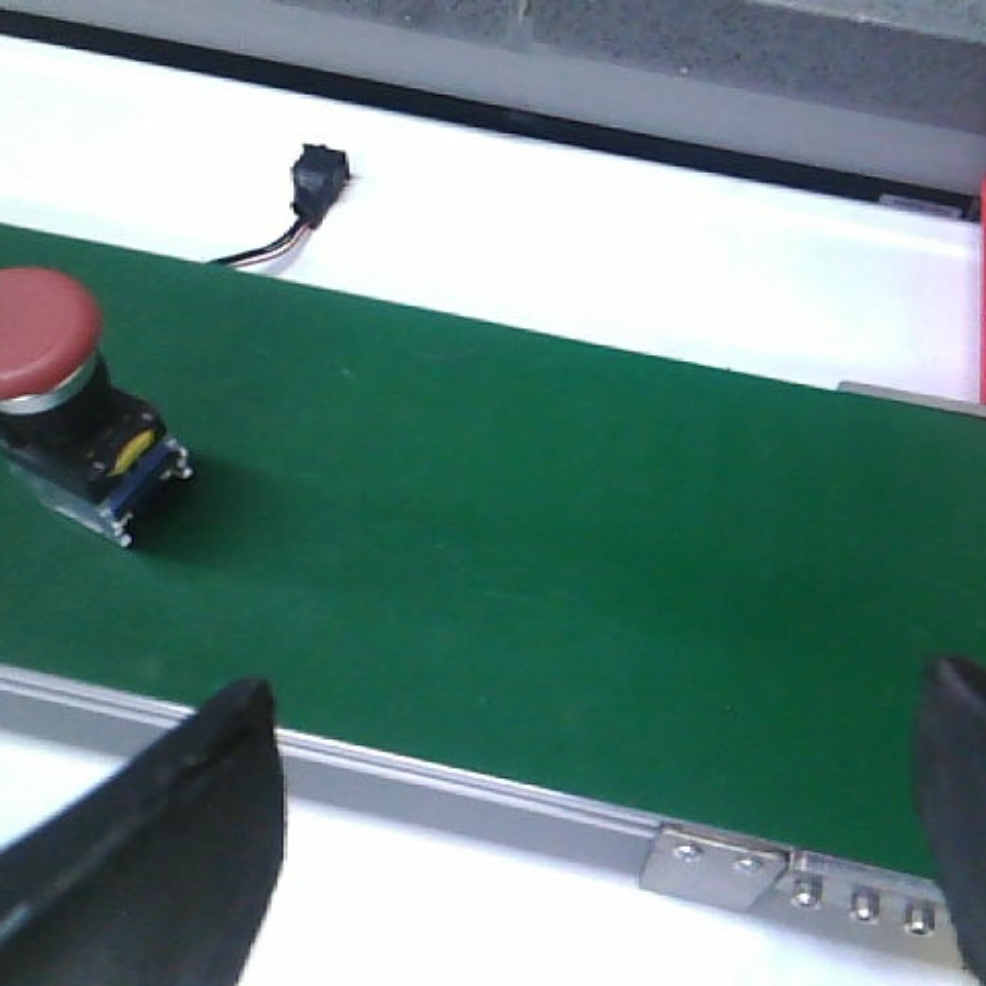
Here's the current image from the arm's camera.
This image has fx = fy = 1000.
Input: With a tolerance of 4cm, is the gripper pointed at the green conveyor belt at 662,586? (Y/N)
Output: N
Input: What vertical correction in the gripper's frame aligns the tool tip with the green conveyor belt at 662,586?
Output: Down: 6.3cm
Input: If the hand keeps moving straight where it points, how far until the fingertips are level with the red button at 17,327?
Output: 12.9cm
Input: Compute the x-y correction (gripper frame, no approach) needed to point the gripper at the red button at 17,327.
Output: Left: 13.1cm; up: 2.1cm
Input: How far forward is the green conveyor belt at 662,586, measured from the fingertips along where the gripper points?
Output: 16.2cm
